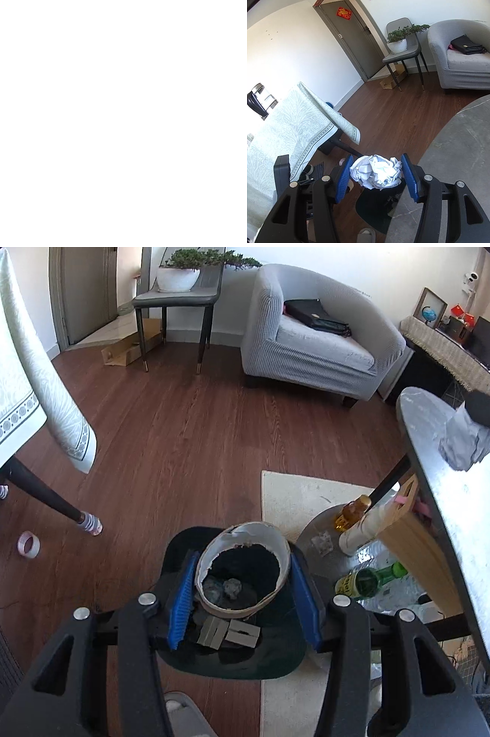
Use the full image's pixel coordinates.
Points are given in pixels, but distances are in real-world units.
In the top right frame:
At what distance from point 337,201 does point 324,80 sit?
76.63 inches

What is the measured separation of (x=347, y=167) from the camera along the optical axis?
93 millimetres

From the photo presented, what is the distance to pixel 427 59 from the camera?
1.189 m

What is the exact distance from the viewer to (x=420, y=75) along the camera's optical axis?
3.332 ft

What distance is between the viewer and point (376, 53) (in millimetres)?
2257

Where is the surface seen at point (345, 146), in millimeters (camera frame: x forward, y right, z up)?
(700, -142, -156)

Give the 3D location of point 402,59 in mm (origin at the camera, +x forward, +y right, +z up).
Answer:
(966, 316, 614)

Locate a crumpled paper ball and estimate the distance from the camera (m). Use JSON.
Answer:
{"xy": [377, 173], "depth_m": 0.083}

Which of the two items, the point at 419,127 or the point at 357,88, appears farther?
the point at 357,88

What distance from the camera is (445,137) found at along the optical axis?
0.499 ft

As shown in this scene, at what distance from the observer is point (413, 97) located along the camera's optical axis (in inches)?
43.75

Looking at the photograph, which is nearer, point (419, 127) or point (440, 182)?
point (440, 182)

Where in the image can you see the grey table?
(480, 149)

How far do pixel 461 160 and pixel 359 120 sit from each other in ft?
4.118

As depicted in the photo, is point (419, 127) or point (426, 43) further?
point (426, 43)

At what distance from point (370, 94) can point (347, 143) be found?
84.0 centimetres

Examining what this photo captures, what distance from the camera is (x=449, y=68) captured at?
2.076 ft

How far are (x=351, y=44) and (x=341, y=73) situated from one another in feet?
2.146

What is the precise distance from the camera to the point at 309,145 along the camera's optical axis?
1.555 ft
